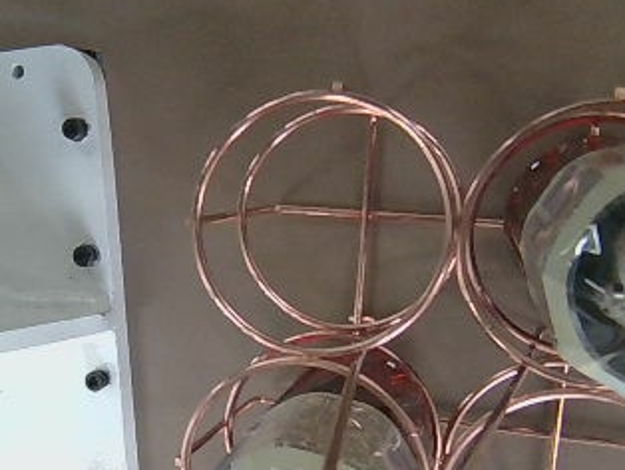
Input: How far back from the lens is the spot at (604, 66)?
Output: 0.396m.
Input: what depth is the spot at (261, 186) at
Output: 0.430m.
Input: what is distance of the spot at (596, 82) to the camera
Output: 0.396m.
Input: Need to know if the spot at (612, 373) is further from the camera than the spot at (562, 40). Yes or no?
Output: No.
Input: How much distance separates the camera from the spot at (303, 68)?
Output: 0.422m.
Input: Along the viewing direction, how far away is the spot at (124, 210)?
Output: 0.445m.
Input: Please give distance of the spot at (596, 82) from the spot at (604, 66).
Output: 0.007m.
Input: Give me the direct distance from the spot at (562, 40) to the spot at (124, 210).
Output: 0.206m.
